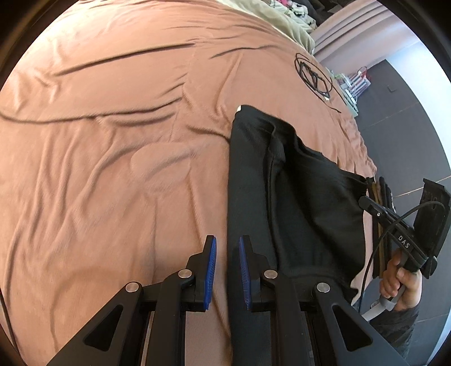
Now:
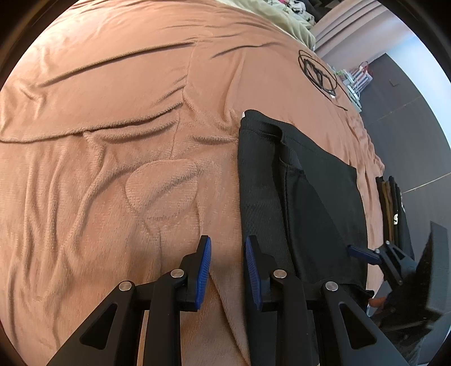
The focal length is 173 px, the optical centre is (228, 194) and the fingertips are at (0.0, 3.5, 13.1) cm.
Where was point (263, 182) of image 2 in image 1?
[251, 168]
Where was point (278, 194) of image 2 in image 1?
[264, 180]
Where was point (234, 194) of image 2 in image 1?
[222, 174]
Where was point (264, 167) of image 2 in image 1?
[253, 155]
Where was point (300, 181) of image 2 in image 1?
[283, 171]
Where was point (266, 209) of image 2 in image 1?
[251, 192]
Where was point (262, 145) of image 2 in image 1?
[253, 136]
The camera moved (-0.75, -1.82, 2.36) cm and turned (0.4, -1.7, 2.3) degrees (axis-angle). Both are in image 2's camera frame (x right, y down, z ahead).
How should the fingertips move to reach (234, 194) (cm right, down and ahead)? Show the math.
Same point in image 1: (222, 174)
Lens distortion: small
With the camera's turn undone = (222, 174) rotated by (-0.4, 1.7, -2.3) degrees = (226, 175)
Shift in y = 175 - 194 = -19 px
Pixels from centre = 175 - 194 = -19 px
Depth = (focal length * move down - pixels from centre * move ahead) / shift = (173 * (-1.82) - (-19) * 2.36) / (-19) = (-314.86 - (-44.84)) / (-19) = -270.02 / (-19) = 14.2 cm
Right of the camera = (x - centre x) * depth / focal length = (234 - 228) * 14.2 / 173 = 0.5 cm
Down from the camera = (y - centre y) * depth / focal length = (194 - 194) * 14.2 / 173 = 0.0 cm
From the fingertips = (right, down, depth) - fingertips = (0.5, 0.0, 14.2) - (0.0, 3.5, 13.1) = (0.5, -3.5, 1.1) cm
Between the fingers? no
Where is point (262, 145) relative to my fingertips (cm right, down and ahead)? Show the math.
Same point in image 1: (253, 136)
Lens distortion: small
With the camera's turn undone = (253, 136) rotated by (-0.4, 1.7, -2.3) degrees = (256, 136)
Shift in y = 136 - 145 = -9 px, too small to triangulate
Estimated depth: about 16.7 cm
Right of the camera: about 3.4 cm
Down from the camera: about -5.0 cm
From the fingertips = (right, down, depth) - fingertips = (3.4, -5.0, 16.7) - (0.0, 3.5, 13.1) = (3.4, -8.5, 3.6) cm
Between the fingers? no
